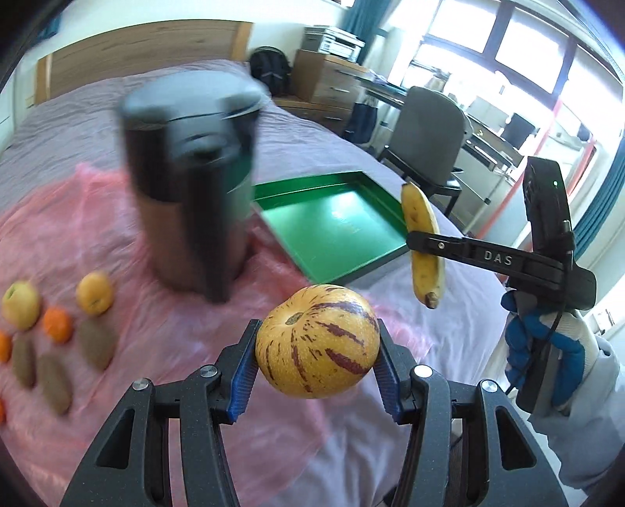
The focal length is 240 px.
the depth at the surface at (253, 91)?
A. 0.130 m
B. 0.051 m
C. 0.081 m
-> A
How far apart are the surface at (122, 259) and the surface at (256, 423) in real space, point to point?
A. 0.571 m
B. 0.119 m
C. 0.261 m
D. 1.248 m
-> C
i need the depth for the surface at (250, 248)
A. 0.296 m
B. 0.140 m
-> A
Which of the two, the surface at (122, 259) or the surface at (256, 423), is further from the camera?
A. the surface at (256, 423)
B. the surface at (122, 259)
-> B
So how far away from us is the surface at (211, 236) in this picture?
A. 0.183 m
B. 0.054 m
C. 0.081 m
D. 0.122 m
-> A
